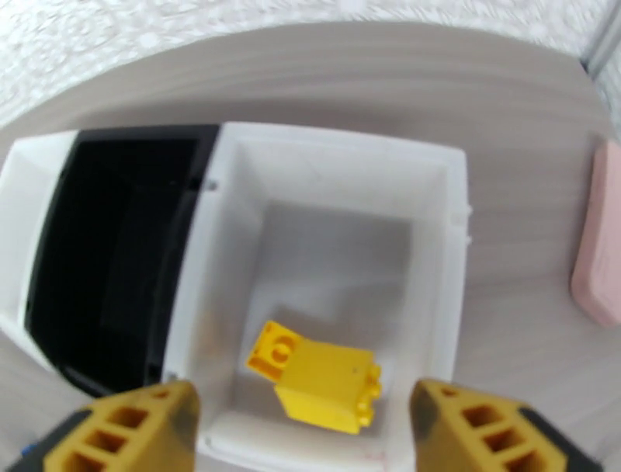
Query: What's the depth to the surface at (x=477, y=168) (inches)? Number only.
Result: 8.5
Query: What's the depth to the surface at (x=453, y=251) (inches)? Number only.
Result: 5.0
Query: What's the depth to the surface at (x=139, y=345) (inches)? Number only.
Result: 8.0
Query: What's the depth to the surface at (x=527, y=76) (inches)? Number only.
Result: 9.3
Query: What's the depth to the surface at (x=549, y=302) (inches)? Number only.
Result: 7.1
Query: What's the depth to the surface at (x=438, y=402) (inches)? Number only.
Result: 2.8
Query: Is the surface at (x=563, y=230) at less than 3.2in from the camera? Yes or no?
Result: no
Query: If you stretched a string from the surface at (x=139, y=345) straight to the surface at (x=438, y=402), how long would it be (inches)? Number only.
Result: 8.2
